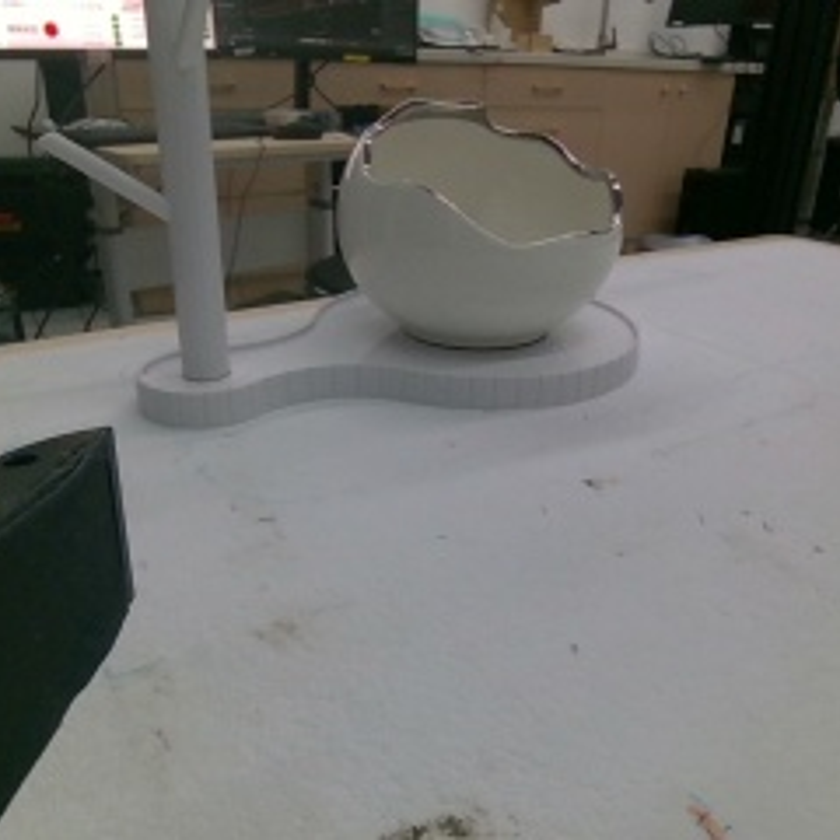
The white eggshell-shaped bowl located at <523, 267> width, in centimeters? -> 12.2 cm
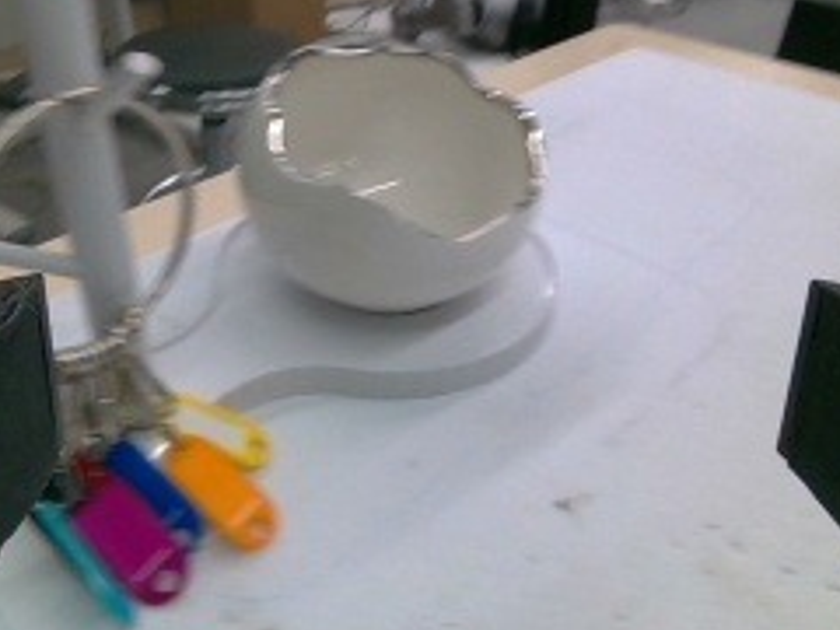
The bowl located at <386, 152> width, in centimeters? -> 13.3 cm
